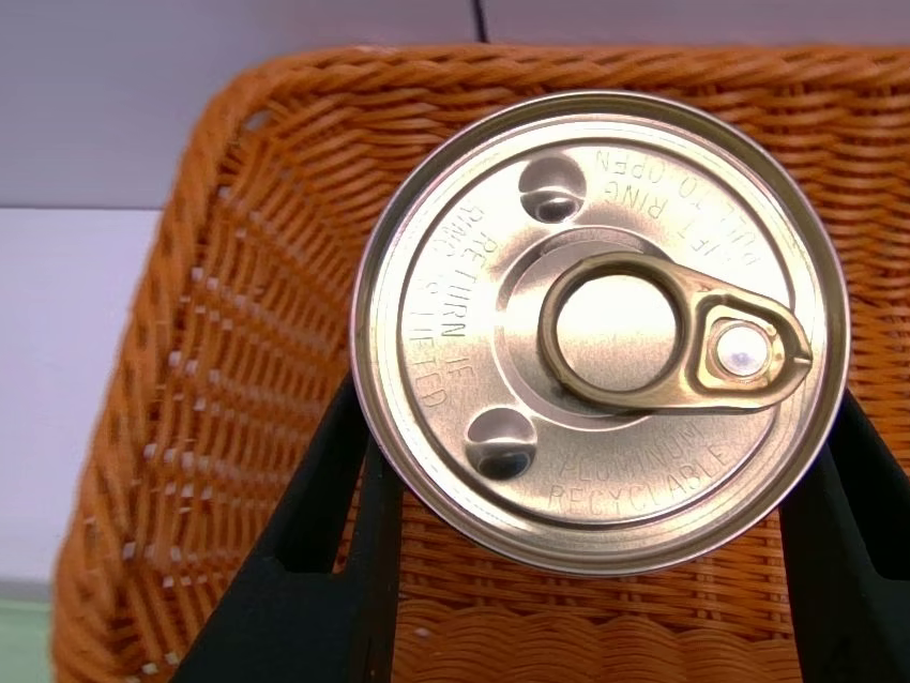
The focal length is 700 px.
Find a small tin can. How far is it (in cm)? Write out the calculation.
Pixel: (603, 298)
Edges: (351, 333), (848, 333)
Size in pixels = 848 - 351 = 497 px
Real size ≈ 6.9 cm
Distance from the camera = focal length × real size / size in pixels = 700 × 6.9 / 497 = 9.7 cm
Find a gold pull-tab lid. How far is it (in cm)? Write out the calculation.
Pixel: (716, 340)
Edges: (539, 329), (803, 332)
Size in pixels = √((803 - 539)² + (332 - 329)²) = 264 px
Real size ≈ 3.5 cm
Distance from the camera = focal length × real size / size in pixels = 700 × 3.5 / 264 = 9.3 cm
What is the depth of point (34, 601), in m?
0.249
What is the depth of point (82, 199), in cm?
31.1
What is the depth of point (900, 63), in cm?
20.1
